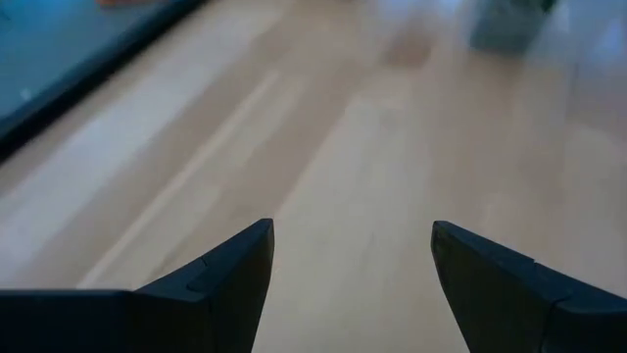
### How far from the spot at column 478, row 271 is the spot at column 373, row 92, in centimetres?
25.8

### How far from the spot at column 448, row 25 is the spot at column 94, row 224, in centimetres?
41.1

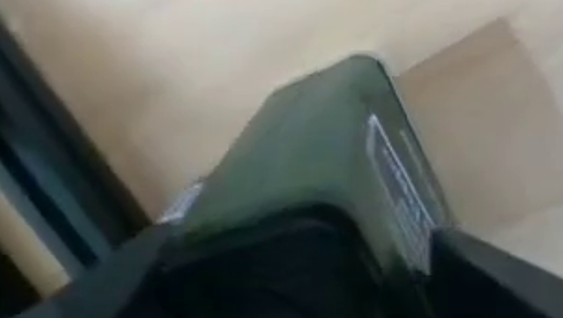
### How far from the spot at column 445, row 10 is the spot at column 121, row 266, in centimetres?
9.4

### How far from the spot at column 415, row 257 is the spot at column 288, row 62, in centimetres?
7.0

